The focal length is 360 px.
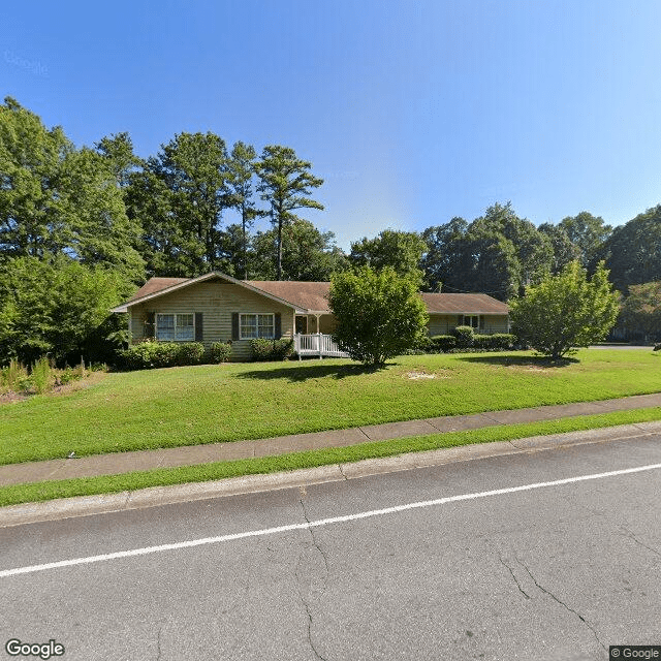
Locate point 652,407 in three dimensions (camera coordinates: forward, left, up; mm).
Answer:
(8859, -8007, -1915)

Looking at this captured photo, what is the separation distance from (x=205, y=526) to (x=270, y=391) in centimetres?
604

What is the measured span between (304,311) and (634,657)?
59.7ft

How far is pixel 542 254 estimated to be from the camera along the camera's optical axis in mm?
58000

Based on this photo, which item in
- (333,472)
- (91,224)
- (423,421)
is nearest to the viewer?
(333,472)

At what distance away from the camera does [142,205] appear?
124 ft

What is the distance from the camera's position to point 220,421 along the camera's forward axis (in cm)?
793

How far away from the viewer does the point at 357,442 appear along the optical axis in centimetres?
675

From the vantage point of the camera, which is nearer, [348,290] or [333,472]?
[333,472]

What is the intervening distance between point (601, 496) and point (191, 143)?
48.4 meters

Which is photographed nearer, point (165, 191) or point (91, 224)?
point (91, 224)

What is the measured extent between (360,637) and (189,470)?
12.7 ft

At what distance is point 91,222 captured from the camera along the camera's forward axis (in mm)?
28359

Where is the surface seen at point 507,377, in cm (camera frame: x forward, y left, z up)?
(1208, -601, -159)

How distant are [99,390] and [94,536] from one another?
8.14 metres

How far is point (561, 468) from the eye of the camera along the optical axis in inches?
216

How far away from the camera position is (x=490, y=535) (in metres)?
3.72

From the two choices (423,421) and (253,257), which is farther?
(253,257)

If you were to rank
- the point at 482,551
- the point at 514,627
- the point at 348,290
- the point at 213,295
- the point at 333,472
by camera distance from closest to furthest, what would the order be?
1. the point at 514,627
2. the point at 482,551
3. the point at 333,472
4. the point at 348,290
5. the point at 213,295

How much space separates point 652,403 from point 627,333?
52585 millimetres

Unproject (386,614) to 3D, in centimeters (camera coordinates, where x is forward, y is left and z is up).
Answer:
(273, -43, -218)

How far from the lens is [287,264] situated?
42938 mm

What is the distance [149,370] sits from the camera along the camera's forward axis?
15742 millimetres
